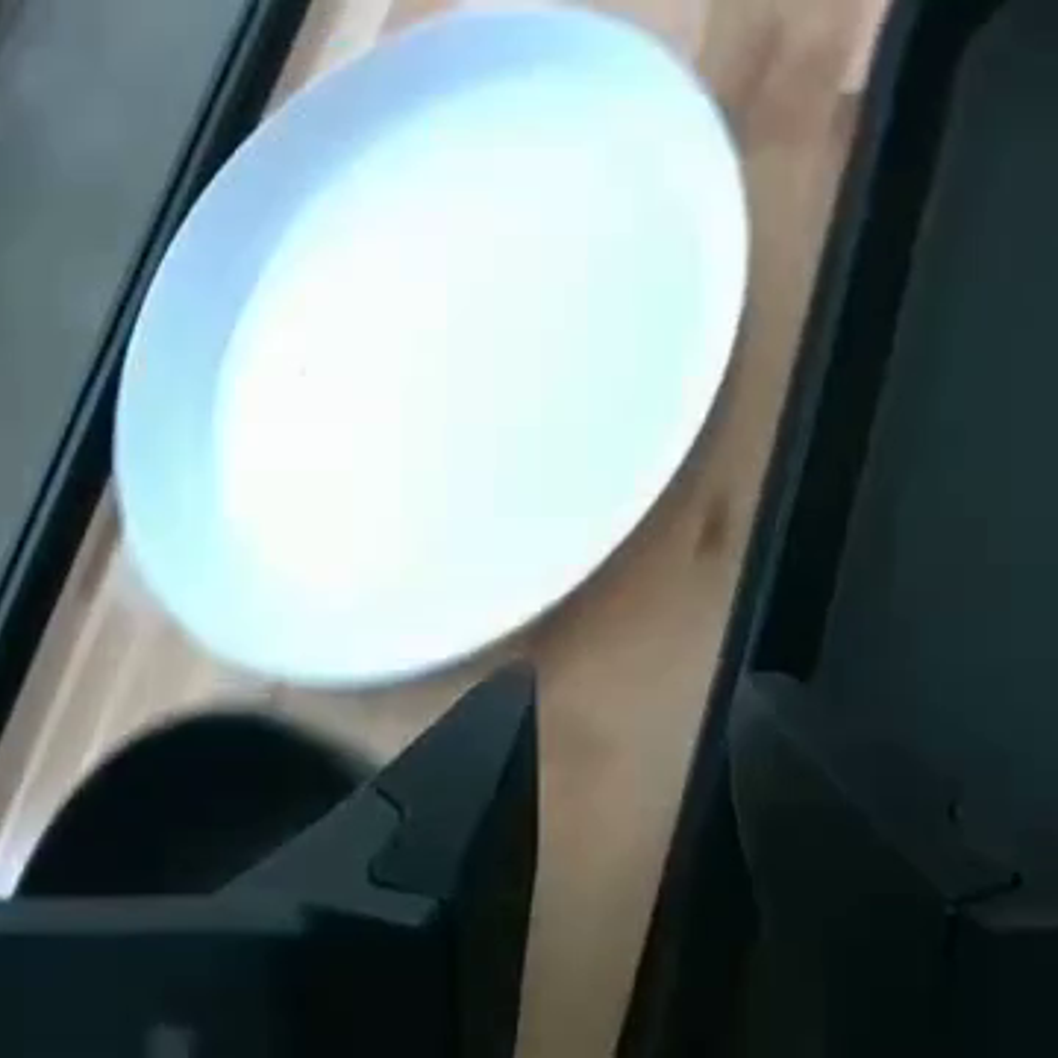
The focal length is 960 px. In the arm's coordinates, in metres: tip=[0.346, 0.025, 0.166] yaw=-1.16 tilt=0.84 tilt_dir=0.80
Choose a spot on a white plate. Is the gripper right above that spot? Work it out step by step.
White plate: pixel (439, 336)
Where the gripper would land: (856, 851)
Offset right in the picture ≈ -0.147 m
Offset up in the picture ≈ 0.219 m
Picture right, in the arm's axes = (cos(yaw), sin(yaw)) = (cos(-1.16), sin(-1.16)) = (0.399, -0.917)
Picture up, in the arm's axes = (-sin(yaw), cos(yaw)) = (0.917, 0.399)
Move = offset right × picture right + offset up × picture up = -0.147 × (0.399, -0.917) + 0.219 × (0.917, 0.399) = (0.142, 0.222) m
Target = tip + move = (0.346, 0.025) + (0.142, 0.222) = (0.488, 0.247) m
Distance to move = √(0.142² + 0.222²) = 0.264 m
Lined up (within 0.02 m)? 0.264 ≥ 0.02, so no
